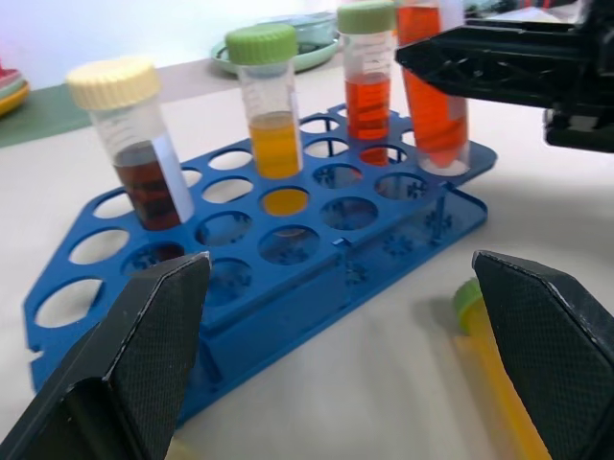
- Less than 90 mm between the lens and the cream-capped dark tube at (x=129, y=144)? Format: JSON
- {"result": false}
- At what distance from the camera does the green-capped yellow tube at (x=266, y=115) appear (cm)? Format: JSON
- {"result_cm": 19.4}
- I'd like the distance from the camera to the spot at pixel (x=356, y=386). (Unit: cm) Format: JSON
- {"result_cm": 16.0}
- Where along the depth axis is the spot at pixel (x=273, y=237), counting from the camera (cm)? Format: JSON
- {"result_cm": 17.8}
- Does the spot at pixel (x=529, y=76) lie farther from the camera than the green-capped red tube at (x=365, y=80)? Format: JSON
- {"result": false}
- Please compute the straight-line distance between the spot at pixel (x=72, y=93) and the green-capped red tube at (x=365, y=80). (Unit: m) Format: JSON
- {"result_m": 0.150}
